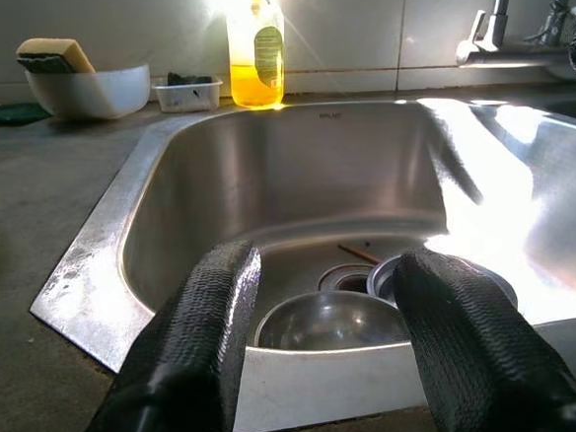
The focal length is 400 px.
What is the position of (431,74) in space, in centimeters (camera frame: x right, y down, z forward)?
(22.2, -21.9, 61.4)

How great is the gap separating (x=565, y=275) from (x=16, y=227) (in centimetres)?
50.6

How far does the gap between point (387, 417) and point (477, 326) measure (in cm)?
6.0

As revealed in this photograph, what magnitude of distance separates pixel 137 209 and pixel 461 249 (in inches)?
17.75

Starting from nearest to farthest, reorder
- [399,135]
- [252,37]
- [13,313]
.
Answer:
[13,313] < [252,37] < [399,135]

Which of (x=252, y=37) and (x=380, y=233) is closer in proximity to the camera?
(x=252, y=37)

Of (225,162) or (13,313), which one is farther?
(225,162)

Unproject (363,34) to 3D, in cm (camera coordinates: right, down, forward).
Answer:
(10.9, -26.2, 57.5)

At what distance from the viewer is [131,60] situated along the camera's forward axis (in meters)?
0.544

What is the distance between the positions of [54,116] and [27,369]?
45.3cm

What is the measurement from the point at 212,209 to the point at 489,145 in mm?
368

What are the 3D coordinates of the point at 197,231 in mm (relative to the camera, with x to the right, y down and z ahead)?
(-99, 17, 445)

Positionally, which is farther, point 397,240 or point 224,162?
point 397,240

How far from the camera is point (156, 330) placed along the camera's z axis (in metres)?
0.064

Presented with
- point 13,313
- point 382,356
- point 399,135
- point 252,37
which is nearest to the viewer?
point 382,356

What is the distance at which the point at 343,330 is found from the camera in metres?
0.369

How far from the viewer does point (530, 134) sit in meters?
0.480

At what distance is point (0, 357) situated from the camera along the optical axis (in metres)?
0.137

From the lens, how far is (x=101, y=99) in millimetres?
451

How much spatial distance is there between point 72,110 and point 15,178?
6.74 inches

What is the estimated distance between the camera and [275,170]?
55.7 centimetres

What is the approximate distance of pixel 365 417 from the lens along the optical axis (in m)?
0.111

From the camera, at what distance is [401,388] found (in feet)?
0.388
